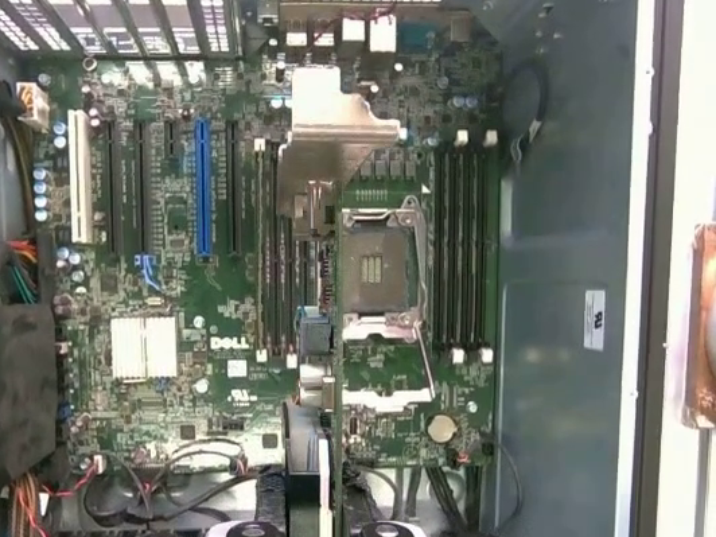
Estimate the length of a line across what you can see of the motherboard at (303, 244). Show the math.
Actual size ≈ 30.3 cm
Endpoints: (55, 254), (495, 238)
Size in pixels = √((495 - 55)² + (254 - 238)²) = 440 px
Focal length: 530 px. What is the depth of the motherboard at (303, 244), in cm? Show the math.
Distance from the camera = focal length × actual size / size in pixels = 530 × 30.3 / 440 = 36.5 cm
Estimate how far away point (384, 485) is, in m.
0.396
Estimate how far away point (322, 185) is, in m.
0.144
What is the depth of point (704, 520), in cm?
42.4
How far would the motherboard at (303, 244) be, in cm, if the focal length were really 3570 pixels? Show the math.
Distance from the camera = focal length × actual size / size in pixels = 3570 × 30.3 / 440 = 245.8 cm
